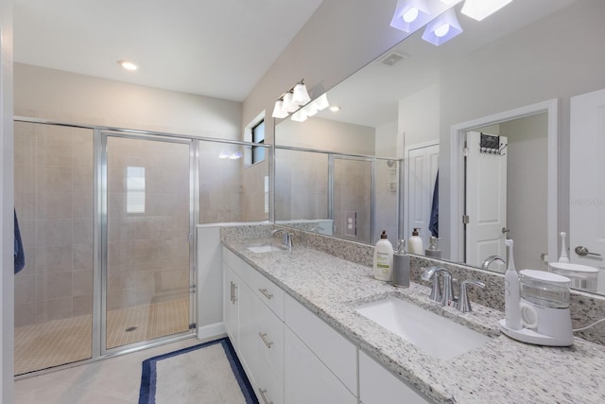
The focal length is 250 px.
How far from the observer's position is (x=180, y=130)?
10.2 feet

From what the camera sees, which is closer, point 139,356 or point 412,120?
point 412,120

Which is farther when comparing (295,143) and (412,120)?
(295,143)

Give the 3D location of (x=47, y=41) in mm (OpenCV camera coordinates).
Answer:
(-2148, -1355, 2141)

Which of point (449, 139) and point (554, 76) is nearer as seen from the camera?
point (554, 76)

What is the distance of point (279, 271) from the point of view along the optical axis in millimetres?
1305

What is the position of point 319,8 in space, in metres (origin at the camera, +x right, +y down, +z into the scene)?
(0.13, -1.41, 1.86)

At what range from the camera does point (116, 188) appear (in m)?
2.29

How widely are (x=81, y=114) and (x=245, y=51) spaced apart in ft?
6.11

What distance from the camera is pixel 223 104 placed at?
3.40m

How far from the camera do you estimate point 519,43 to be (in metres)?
0.83

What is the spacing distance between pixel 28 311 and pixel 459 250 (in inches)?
142

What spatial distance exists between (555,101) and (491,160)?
0.79 ft

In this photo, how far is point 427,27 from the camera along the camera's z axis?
1108 millimetres

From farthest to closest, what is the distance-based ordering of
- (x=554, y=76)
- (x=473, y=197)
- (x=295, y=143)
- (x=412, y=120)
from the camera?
(x=295, y=143)
(x=412, y=120)
(x=473, y=197)
(x=554, y=76)

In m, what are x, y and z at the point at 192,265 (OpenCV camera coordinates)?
(-1.00, 0.58, 2.31)

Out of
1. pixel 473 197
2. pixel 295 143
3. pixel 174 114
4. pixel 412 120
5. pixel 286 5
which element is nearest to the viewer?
pixel 473 197

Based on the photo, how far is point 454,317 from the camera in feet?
2.68

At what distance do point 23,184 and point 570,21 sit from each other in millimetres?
3797

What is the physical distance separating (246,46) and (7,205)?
6.63 feet

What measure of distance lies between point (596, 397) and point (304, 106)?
79.3 inches

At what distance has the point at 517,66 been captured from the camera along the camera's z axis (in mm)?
838

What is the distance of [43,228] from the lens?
2.47m
